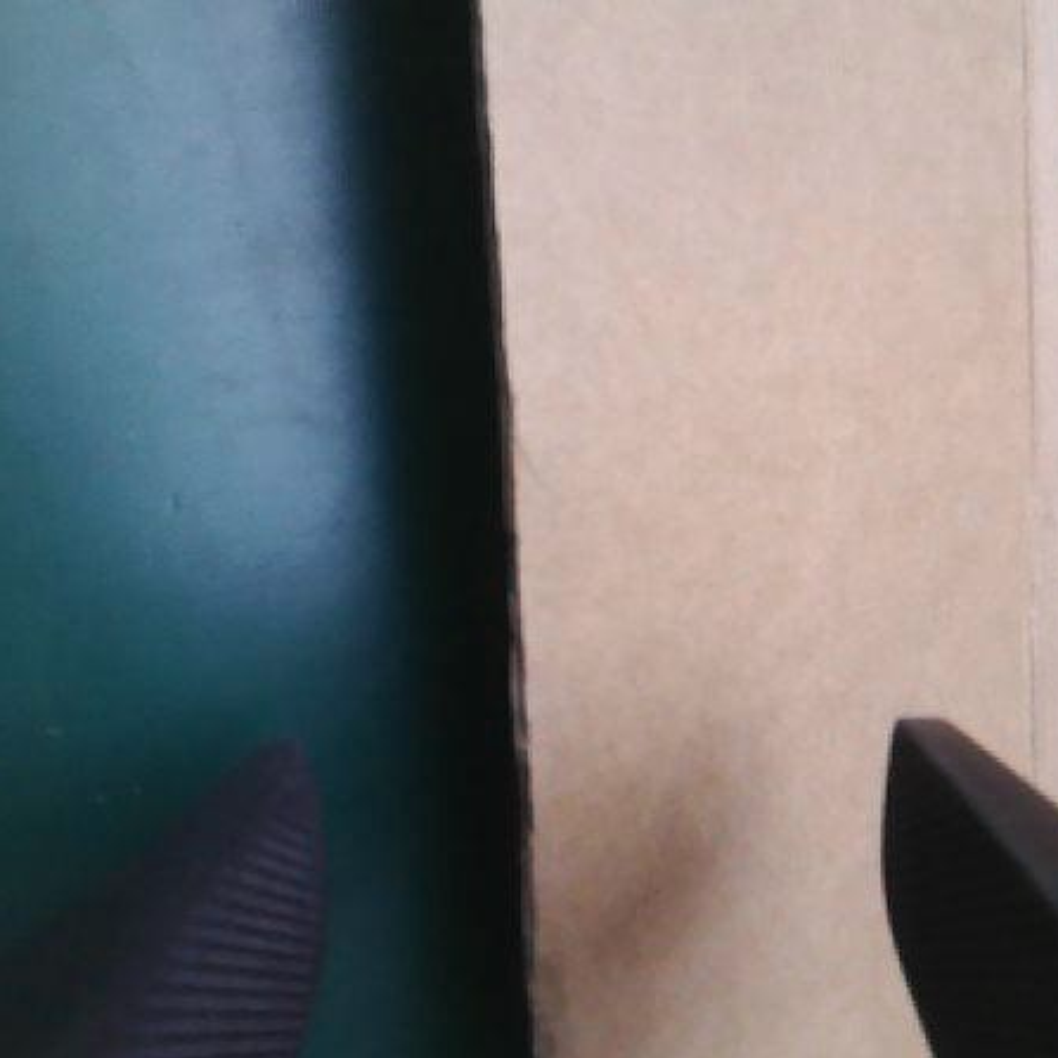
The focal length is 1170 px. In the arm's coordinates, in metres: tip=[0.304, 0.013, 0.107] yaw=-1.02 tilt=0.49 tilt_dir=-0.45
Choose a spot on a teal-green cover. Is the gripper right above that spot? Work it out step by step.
Teal-green cover: pixel (128, 427)
Spot straight below the gripper: (544, 771)
Error right in the picture ~ -0.041 m
Error up in the picture ~ 0.040 m
Picture right, in the arm's axes = (cos(yaw), sin(yaw)) = (cos(-1.02), sin(-1.02)) = (0.523, -0.852)
Picture up, in the arm's axes = (-sin(yaw), cos(yaw)) = (0.852, 0.523)
Move = error right * picture right + error up * picture up = -0.041 * (0.523, -0.852) + 0.040 * (0.852, 0.523) = (0.013, 0.056) m
Target = tip + move = (0.304, 0.013) + (0.013, 0.056) = (0.317, 0.069) m
Length of the move = sqrt(0.013**2 + 0.056**2) = 0.057 m
Lined up (within 0.02 m)? 0.057 >= 0.02, so no
